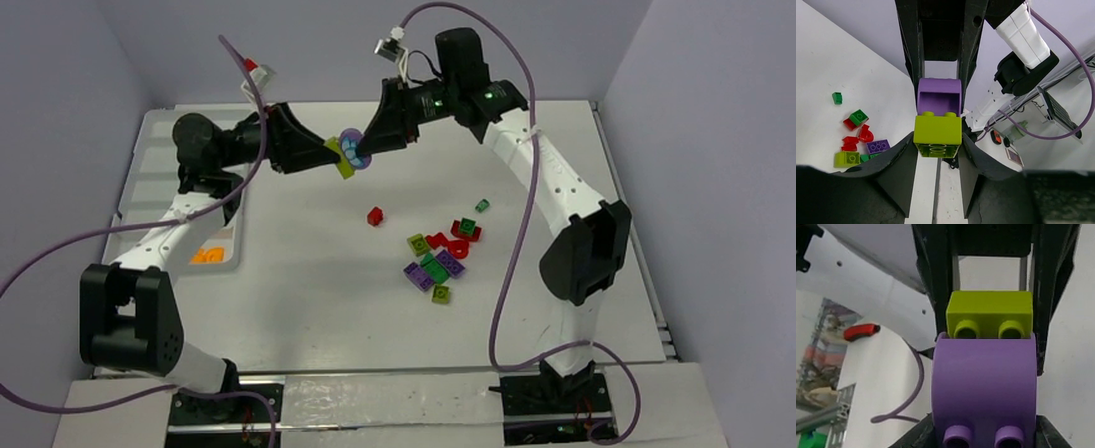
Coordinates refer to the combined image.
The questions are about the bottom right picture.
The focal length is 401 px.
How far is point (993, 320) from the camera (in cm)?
14.4
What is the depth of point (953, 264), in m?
0.166
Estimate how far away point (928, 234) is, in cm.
15.8
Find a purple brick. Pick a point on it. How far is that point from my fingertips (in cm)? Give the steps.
Where the fingertips would meet: pixel (988, 421), depth ~ 14.9 cm
Purple brick: pixel (984, 414), depth ~ 12.2 cm
Ahead = object depth - fingertip depth = 12.2 - 14.9 = -2.7 cm
Right of the fingertips ~ 0.0 cm
Down from the fingertips ~ -0.5 cm
Straight-line distance = sqrt(ahead**2 + right**2 + down**2) = sqrt((-2.7)**2 + 0.0**2 + (-0.5)**2) = 2.7 cm
